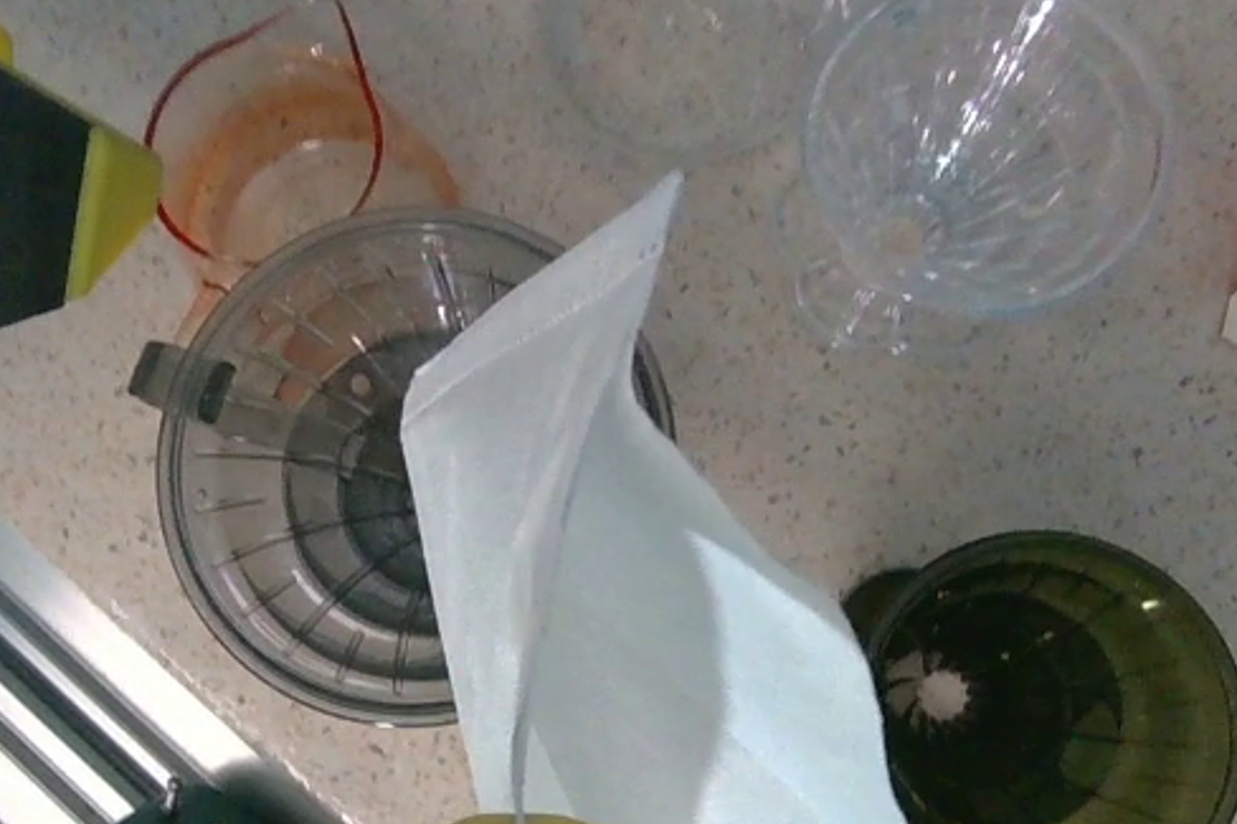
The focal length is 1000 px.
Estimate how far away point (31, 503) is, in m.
0.386
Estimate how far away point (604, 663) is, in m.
0.134
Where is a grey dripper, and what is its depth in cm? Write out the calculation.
Position in the image: (277, 488)
Edges: (263, 677), (368, 212)
Apparent span = sqrt((368 - 263)^2 + (677 - 212)^2) = 477 px
Physical span: about 9.8 cm
Distance from the camera = focal length * physical span / apparent span = 1000 * 9.8 / 477 = 20.5 cm
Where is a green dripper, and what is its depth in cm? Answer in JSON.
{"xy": [1076, 728], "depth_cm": 31.1}
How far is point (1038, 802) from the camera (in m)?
0.307
